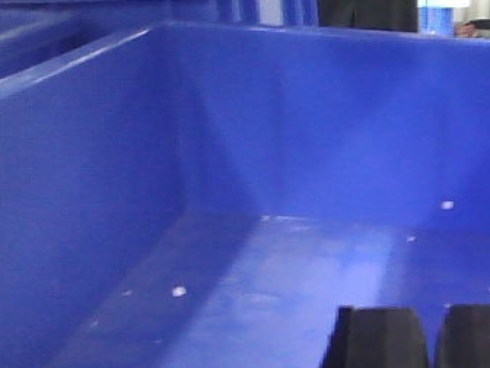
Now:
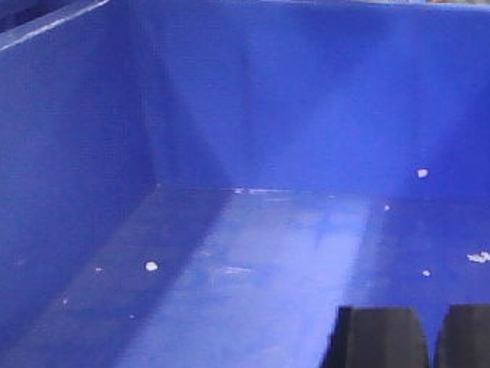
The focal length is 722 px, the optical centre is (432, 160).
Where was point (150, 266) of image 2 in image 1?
[179, 291]
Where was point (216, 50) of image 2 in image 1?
[249, 80]
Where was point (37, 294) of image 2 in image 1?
[68, 315]
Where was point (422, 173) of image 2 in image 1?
[447, 205]
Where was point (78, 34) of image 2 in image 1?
[117, 62]
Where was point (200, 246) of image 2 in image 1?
[227, 272]
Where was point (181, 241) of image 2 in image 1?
[209, 267]
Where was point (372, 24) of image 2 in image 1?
[404, 57]
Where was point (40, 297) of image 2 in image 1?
[70, 318]
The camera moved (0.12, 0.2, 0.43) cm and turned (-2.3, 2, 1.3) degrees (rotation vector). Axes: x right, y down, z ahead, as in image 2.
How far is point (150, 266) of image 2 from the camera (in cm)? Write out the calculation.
Same point in image 1: (179, 291)
Lens distortion: small
With the camera's turn undone = (179, 291) rotated by (2.3, -2, -1.3) degrees = (155, 269)
Parallax in x = 155 - 150 = 5 px, too small to triangulate
Estimated depth ~ 51.1 cm
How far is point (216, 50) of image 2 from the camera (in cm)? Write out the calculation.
Same point in image 1: (249, 80)
Lens distortion: small
With the camera's turn undone = (249, 80) rotated by (2.3, -2, -1.3) degrees = (219, 54)
Parallax in y = 54 - 50 = 4 px, too small to triangulate
Estimated depth ~ 58.2 cm
